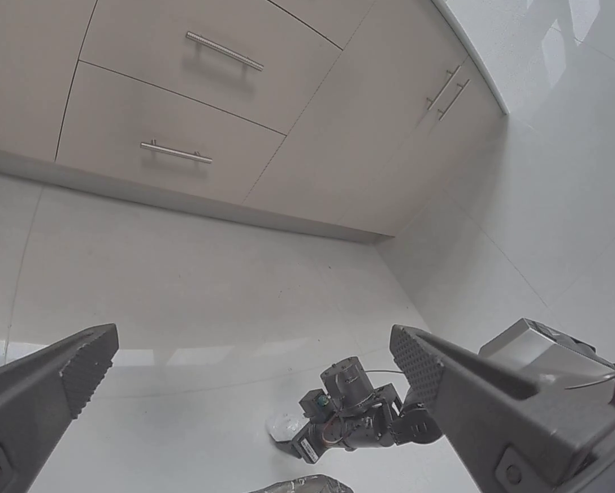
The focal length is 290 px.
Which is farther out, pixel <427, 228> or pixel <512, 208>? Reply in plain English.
Pixel <427, 228>, by depth.
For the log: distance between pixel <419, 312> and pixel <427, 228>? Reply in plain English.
I get 34.1 cm.
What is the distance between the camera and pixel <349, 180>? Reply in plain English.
That's 85.2 cm.
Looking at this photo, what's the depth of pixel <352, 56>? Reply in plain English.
I'd estimate 53.3 cm.
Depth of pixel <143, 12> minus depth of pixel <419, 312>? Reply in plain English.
Roughly -90.2 cm.
